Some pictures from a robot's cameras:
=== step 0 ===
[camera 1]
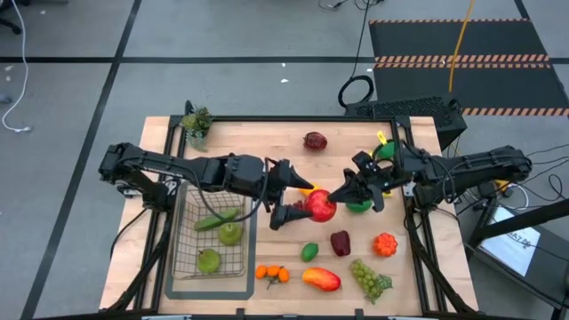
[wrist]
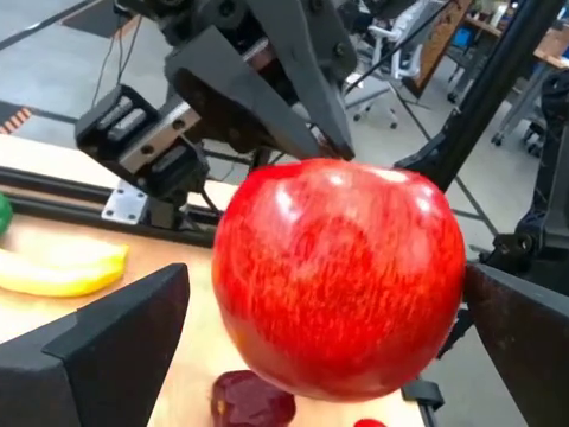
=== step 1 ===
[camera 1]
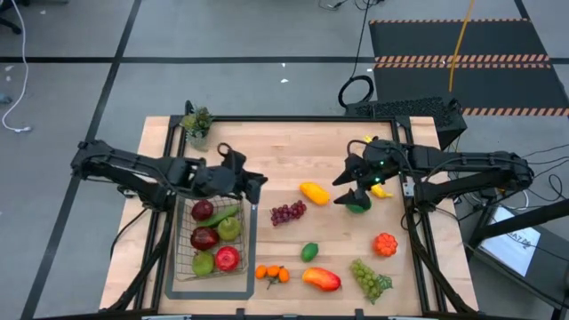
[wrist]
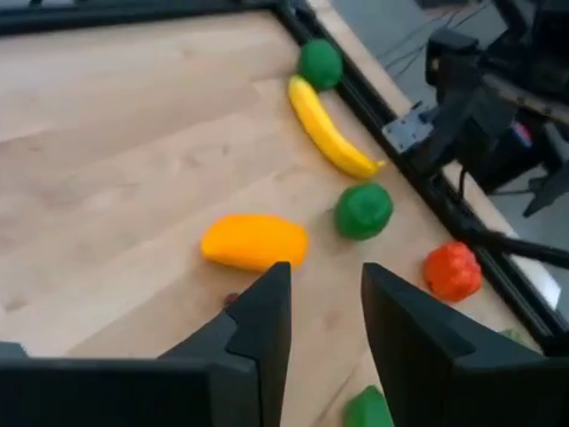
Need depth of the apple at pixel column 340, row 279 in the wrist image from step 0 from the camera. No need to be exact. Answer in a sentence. From the lens, the apple at pixel column 340, row 279 in the wrist image from step 0 is about 3 inches away.
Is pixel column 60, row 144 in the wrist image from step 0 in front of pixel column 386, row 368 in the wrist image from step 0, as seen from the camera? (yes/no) no
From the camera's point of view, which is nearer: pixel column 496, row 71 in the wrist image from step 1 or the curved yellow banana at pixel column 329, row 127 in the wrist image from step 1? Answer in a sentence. Comparing pixel column 496, row 71 in the wrist image from step 1 with the curved yellow banana at pixel column 329, row 127 in the wrist image from step 1, the nearer to the camera is pixel column 496, row 71 in the wrist image from step 1.
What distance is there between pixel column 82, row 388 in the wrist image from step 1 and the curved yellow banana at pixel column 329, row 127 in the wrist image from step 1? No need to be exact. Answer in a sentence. The estimated distance from the curved yellow banana at pixel column 329, row 127 in the wrist image from step 1 to pixel column 82, row 388 in the wrist image from step 1 is 20 inches.
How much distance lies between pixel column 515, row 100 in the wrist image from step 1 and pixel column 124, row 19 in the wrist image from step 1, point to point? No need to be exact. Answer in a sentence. The real-world distance between pixel column 515, row 100 in the wrist image from step 1 and pixel column 124, row 19 in the wrist image from step 1 is approximately 17 inches.
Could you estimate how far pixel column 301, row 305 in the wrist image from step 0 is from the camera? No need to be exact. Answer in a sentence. The z-distance from the camera to pixel column 301, row 305 in the wrist image from step 0 is 4 inches.
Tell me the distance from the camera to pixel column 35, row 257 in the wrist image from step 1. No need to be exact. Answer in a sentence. Looking through the camera, pixel column 35, row 257 in the wrist image from step 1 is about 12 inches away.
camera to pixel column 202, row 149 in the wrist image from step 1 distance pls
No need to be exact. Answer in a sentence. The photo places pixel column 202, row 149 in the wrist image from step 1 at a depth of 17 inches.
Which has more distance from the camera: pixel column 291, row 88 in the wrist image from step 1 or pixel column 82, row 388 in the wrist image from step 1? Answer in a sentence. Checking pixel column 82, row 388 in the wrist image from step 1 against pixel column 291, row 88 in the wrist image from step 1, the farther from the camera turns out to be pixel column 291, row 88 in the wrist image from step 1.
